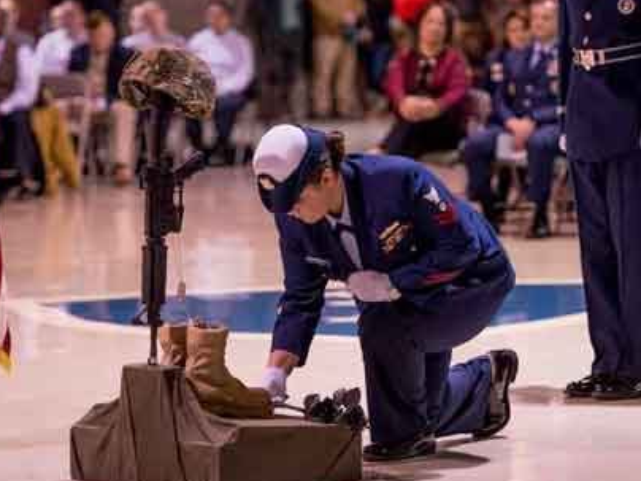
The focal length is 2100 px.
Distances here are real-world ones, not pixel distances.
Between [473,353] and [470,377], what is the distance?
1731 mm

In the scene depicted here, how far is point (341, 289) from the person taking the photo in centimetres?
1016

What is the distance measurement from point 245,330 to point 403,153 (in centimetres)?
463

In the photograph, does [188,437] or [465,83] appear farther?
[465,83]

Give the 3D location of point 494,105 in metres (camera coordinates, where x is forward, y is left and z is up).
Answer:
(13.19, -1.09, 0.85)

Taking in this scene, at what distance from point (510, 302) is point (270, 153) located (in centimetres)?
436

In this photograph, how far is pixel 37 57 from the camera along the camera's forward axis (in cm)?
1603

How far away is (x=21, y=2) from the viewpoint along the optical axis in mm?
24333

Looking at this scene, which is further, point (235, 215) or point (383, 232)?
point (235, 215)

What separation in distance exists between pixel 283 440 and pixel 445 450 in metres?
0.83

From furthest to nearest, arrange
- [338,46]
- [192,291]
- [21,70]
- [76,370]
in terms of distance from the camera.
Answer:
1. [338,46]
2. [21,70]
3. [192,291]
4. [76,370]

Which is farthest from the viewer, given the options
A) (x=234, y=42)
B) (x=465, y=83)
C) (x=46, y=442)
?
(x=234, y=42)

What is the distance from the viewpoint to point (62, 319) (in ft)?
30.0

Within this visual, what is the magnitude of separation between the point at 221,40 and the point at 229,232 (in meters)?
6.00

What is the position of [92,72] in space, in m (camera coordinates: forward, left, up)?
(17.66, 1.92, 1.42)

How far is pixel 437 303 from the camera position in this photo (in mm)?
5896

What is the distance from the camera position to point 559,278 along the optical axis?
10.6 metres

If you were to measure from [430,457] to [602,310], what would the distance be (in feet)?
4.37

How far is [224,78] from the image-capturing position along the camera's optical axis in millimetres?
18592

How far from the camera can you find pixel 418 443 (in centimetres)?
602

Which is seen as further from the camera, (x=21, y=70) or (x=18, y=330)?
(x=21, y=70)

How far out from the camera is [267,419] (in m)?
5.55

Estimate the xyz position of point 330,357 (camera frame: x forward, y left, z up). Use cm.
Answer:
(791, -4, -44)
